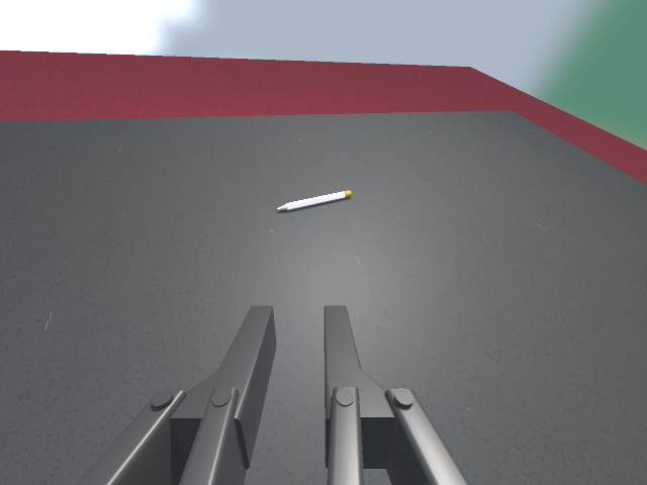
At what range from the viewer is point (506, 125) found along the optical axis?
2.061 ft

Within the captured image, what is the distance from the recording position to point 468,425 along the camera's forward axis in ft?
0.65

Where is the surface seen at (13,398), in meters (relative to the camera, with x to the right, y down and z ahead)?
(-0.224, 0.113, 0.181)

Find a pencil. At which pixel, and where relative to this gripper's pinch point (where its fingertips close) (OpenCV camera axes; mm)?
(315, 200), offset (0, -95, 241)

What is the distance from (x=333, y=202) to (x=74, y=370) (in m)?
0.31

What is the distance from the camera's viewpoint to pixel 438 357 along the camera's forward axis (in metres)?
0.23

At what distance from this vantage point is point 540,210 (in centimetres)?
40.0

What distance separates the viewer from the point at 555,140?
594mm

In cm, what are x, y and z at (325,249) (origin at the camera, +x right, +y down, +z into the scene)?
(0.2, 0.8, 30.3)

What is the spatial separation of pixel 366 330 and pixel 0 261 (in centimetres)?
37.1

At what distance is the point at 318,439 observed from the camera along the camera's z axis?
18.3 centimetres

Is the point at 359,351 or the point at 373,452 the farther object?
the point at 359,351

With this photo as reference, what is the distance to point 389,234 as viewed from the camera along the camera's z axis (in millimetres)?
330

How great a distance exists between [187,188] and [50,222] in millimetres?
149

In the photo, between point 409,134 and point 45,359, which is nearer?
point 45,359

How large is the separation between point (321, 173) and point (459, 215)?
0.722 feet

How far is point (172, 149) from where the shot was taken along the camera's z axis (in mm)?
414

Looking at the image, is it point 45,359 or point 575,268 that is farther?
point 575,268
